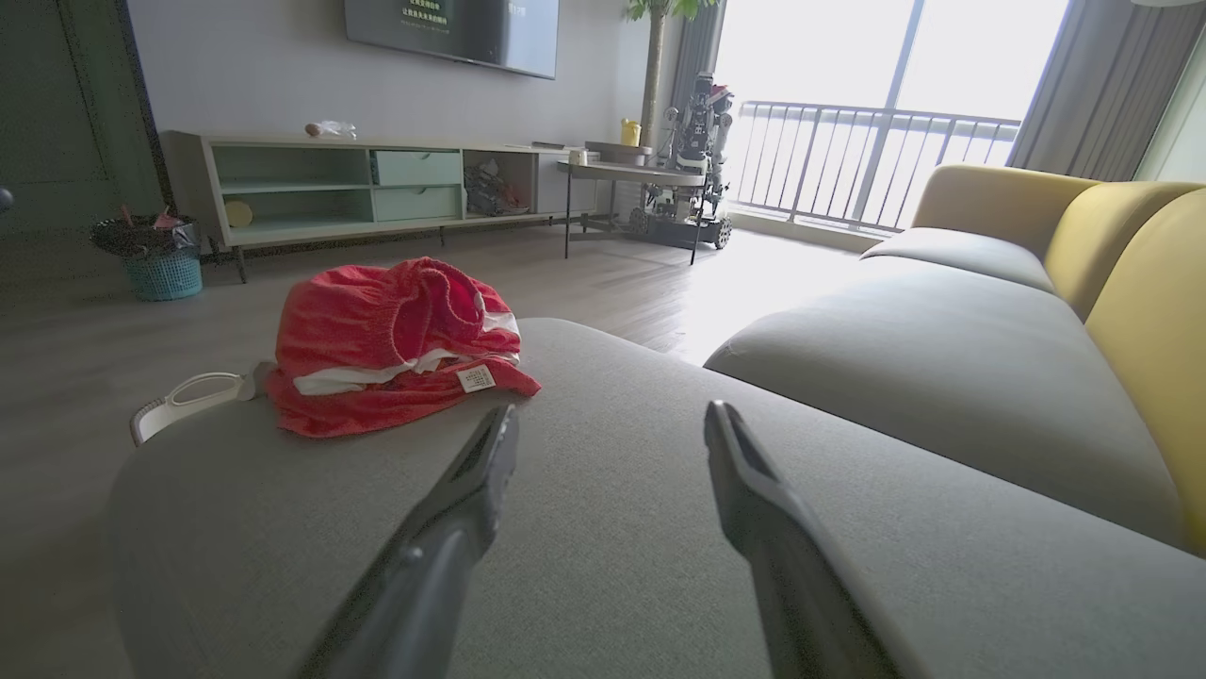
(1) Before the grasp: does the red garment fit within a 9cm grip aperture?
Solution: No
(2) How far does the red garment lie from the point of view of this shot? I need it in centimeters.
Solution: 37.5cm
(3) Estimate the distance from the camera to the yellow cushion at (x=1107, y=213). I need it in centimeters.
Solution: 129.4cm
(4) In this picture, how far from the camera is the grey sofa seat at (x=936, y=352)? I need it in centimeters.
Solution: 67.5cm
